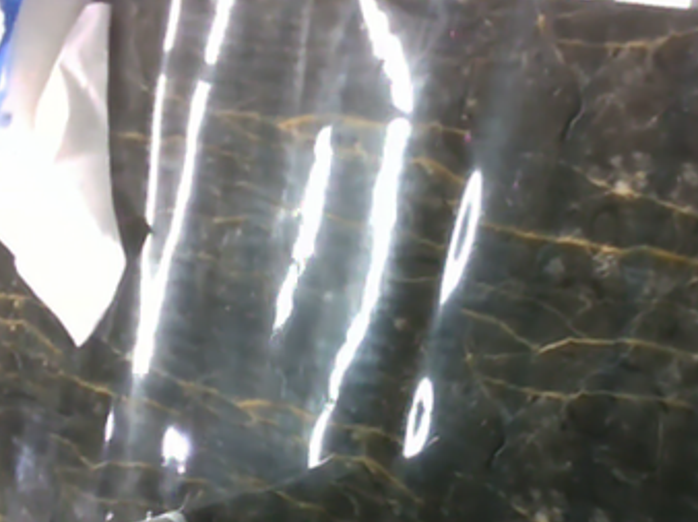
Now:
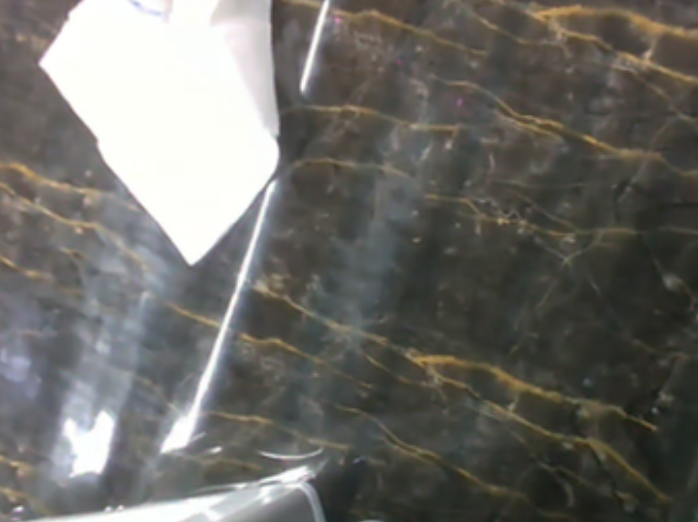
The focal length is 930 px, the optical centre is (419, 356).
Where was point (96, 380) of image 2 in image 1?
[35, 444]
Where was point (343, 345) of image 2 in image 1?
[190, 398]
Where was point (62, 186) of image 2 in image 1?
[0, 295]
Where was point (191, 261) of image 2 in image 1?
[78, 342]
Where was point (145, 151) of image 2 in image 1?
[44, 262]
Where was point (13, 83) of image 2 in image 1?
out of view
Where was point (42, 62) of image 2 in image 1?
out of view
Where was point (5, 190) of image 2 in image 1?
out of view
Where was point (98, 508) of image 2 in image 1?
out of view
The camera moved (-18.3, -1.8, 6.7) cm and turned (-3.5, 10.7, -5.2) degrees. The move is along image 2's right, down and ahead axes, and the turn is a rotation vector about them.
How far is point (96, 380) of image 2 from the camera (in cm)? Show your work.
Same point in image 1: (35, 444)
Lens distortion: small
Without the rotation = (35, 444) rotated by (3.5, -10.7, 5.2) degrees = (-191, 346)
Shift in x = -191 - 96 = -287 px
Pixels from centre = -191 - 419 = -610 px
Depth = (focal length × move right - pixels from centre × move ahead) / shift = (930 × (-18.3) - (-610) × 6.7) / (-287) = (-17019 - (-4087)) / (-287) = -12932 / (-287) = 45.1 cm
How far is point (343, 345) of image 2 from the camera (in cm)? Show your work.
Same point in image 1: (190, 398)
Lens distortion: small
Without the rotation = (190, 398) rotated by (3.5, -10.7, 5.2) degrees = (-6, 311)
Shift in x = -6 - 343 = -349 px
Pixels from centre = -6 - 419 = -425 px
Depth = (focal length × move right - pixels from centre × move ahead) / shift = (930 × (-18.3) - (-425) × 6.7) / (-349) = (-17019 - (-2847.5)) / (-349) = -14171.5 / (-349) = 40.6 cm
